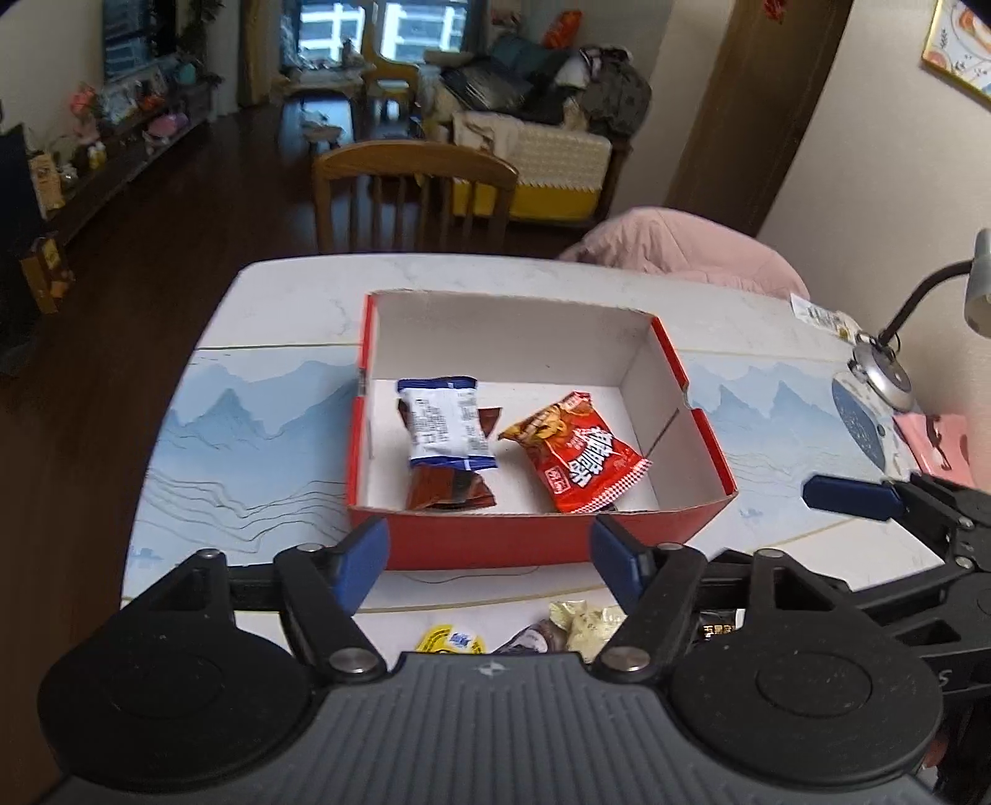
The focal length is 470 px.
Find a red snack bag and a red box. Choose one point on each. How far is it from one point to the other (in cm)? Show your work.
Red snack bag: at (580, 462), depth ≈ 38.7 cm
Red box: at (527, 545), depth ≈ 32.5 cm
Offset across the image ≈ 7.3 cm
Depth offset = 38.7 - 32.5 = 6.2 cm
Straight-line distance = √(offset across the image² + depth offset²) = √(7.3² + 6.2²) = 9.6 cm
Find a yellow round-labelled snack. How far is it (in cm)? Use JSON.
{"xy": [448, 641], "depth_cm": 30.8}
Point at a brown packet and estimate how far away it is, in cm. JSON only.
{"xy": [449, 493], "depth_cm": 36.1}
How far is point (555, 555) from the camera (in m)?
0.354
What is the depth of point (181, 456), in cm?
37.1
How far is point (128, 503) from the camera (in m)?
1.021
